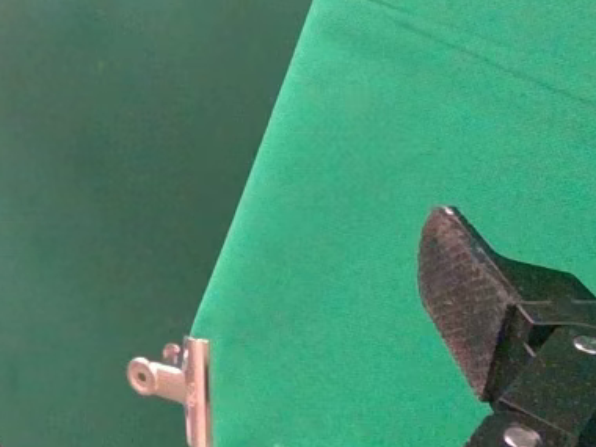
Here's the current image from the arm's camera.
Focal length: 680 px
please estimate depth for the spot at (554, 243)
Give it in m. Maybe 0.297 metres.
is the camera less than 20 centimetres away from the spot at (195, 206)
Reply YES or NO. NO.
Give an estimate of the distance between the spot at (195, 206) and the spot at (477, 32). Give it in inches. approx 7.4 inches
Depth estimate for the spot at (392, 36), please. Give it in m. I'd say 0.313 metres.
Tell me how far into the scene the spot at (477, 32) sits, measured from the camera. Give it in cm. I'd say 29.4 centimetres.
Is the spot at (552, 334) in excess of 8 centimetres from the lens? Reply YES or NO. YES.
